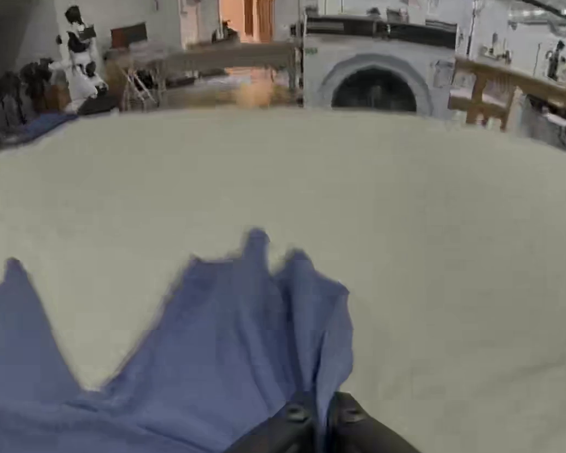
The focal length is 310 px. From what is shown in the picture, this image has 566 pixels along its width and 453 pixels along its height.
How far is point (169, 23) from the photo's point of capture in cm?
485.9

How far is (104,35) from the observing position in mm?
4099

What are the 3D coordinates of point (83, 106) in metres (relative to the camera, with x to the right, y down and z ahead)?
(-2.321, -1.421, 3.000)

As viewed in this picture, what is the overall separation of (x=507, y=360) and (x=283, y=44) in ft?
4.28

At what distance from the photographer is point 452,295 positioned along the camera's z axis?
23.9 centimetres

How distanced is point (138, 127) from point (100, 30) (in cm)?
517.7

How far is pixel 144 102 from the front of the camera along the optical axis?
419.7 centimetres

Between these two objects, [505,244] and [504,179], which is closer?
[505,244]

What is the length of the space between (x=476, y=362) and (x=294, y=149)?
438 millimetres

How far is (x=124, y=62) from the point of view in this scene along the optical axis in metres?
3.85

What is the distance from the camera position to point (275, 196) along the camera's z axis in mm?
392

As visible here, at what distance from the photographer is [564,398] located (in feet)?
0.46

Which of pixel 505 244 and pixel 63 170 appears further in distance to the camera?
pixel 63 170

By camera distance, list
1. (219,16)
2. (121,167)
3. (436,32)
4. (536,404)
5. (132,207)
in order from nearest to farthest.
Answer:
1. (536,404)
2. (132,207)
3. (121,167)
4. (436,32)
5. (219,16)

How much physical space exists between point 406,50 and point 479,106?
40.0cm

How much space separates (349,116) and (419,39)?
587 mm

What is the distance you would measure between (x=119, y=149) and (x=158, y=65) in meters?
1.01

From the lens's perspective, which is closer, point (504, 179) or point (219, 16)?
point (504, 179)

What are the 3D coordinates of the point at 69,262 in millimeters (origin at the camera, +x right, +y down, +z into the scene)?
(-246, 34, 305)

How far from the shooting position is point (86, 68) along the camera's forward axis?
296.6cm

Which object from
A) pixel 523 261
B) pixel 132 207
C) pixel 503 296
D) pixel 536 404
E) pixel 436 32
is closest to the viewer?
pixel 536 404

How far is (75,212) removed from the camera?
1.306ft

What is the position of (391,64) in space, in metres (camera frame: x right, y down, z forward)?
(0.393, -0.631, 1.048)
